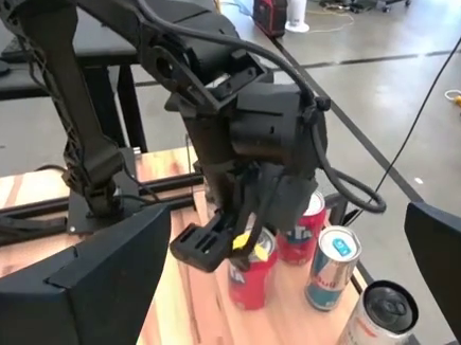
Question: Report the distance the red can at pixel column 297, row 240 lies ahead of the fingertips along the gripper's heading. Answer in centimetres. Format: JSON
Answer: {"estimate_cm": 32.5}

Question: Relative to my gripper, is the blue-and-silver can at pixel column 339, row 248 on the left or the right? Format: JSON
Answer: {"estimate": "right"}

Question: Lateral offset direction of the red can at pixel column 297, row 240 relative to the TCP: left or right? Format: JSON
Answer: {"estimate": "right"}

Question: Along the line the hand is pointing, how far ahead of the fingertips does the blue-and-silver can at pixel column 339, row 248 lie? Answer in centimetres. Format: JSON
Answer: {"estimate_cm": 25.4}

